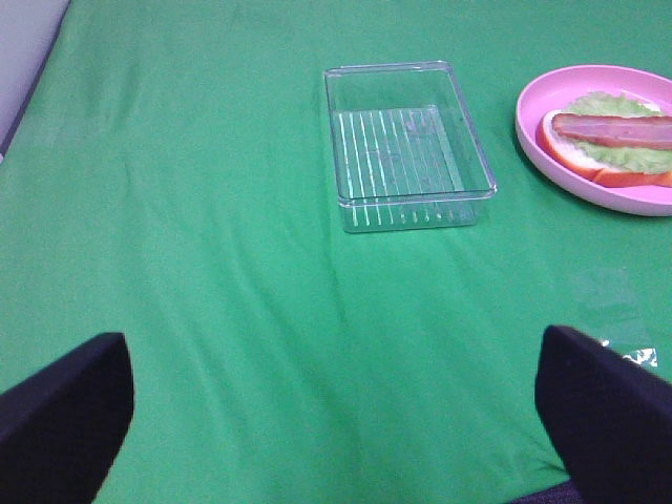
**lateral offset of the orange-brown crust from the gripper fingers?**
In the left-right direction, the orange-brown crust is displaced from the claw by 0.254 meters to the right.

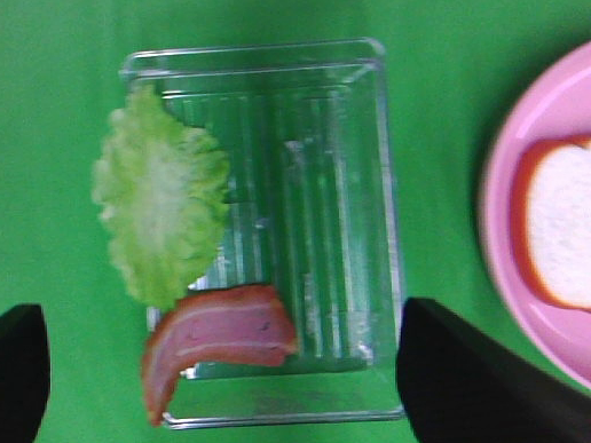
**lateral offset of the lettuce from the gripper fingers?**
In the left-right direction, the lettuce is displaced from the claw by 0.030 meters to the left.

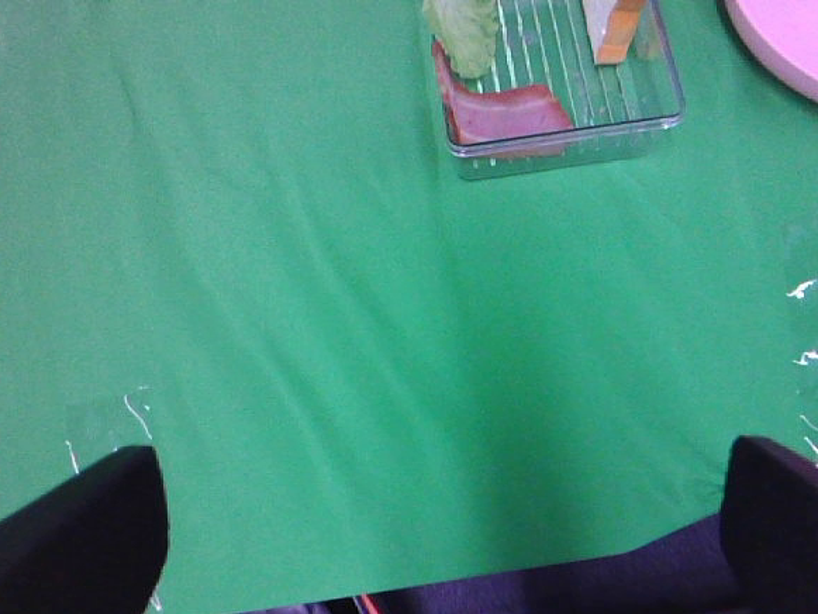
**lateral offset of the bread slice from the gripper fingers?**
In the left-right direction, the bread slice is displaced from the claw by 0.107 meters to the right.

